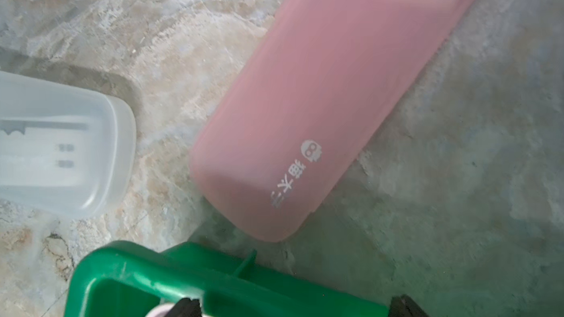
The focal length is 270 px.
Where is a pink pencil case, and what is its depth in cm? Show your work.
Position in the image: (369, 13)
Edges: (284, 0), (405, 91)
Span in the image = sqrt((405 - 284)^2 + (91 - 0)^2) = 151 px
Actual span ≈ 8.1 cm
Distance = focal length * actual span / span in the image = 270 * 8.1 / 151 = 14.5 cm
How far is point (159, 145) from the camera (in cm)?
16.5
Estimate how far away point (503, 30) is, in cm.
13.7
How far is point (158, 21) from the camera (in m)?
0.16
